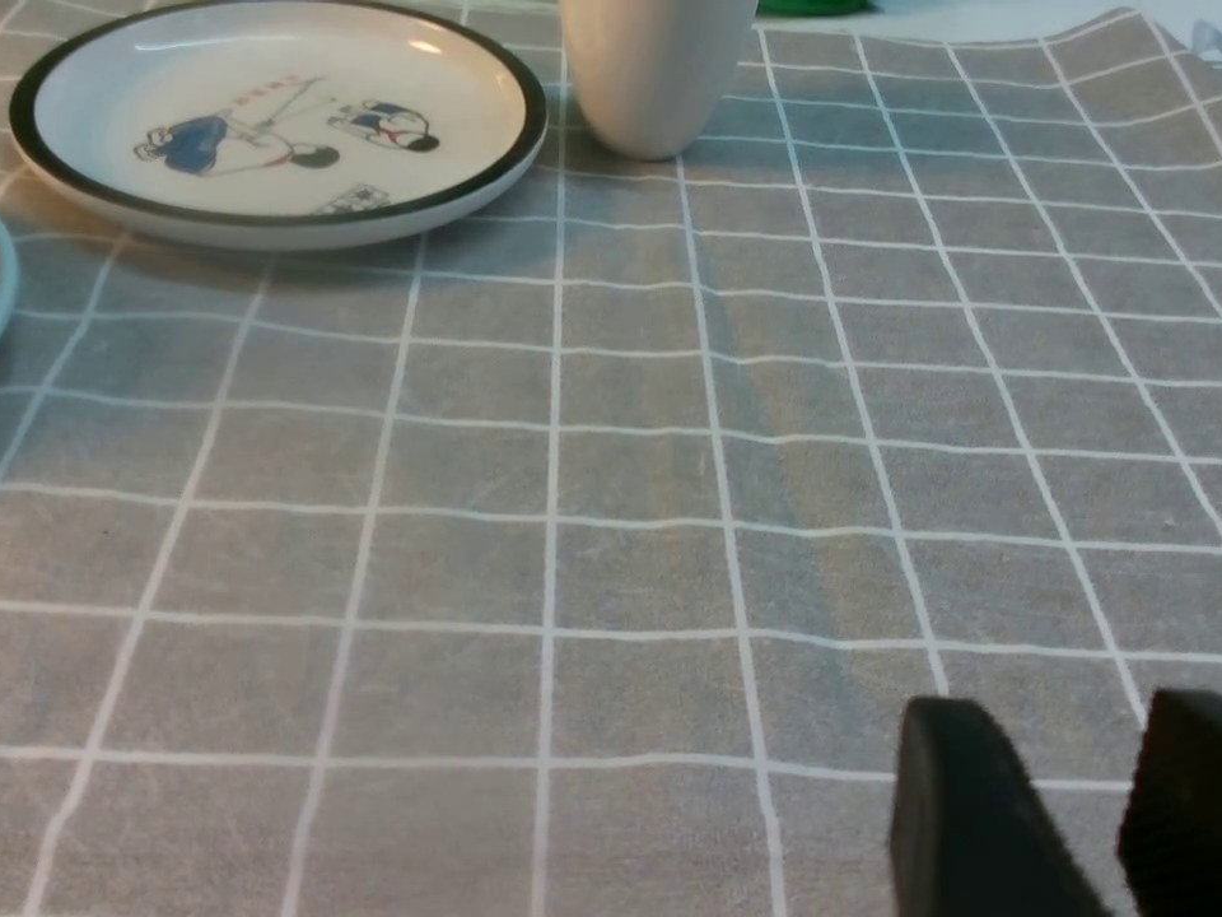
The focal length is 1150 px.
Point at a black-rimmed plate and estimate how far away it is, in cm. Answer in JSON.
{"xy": [264, 125], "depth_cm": 44.6}
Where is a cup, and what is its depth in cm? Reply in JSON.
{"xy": [654, 49], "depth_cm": 42.4}
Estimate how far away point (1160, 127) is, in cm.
53.0
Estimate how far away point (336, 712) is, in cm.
26.2
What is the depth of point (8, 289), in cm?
34.2
